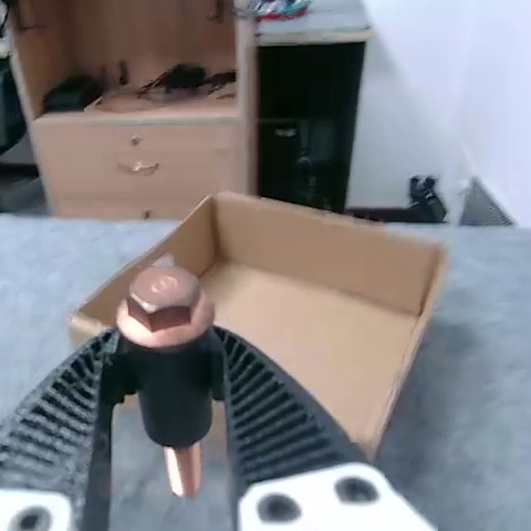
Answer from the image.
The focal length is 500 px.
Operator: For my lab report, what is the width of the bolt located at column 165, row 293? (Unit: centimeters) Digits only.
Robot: 1.6
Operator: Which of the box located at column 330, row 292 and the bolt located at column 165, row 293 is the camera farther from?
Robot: box
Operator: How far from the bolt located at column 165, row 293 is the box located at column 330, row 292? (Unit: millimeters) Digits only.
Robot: 294
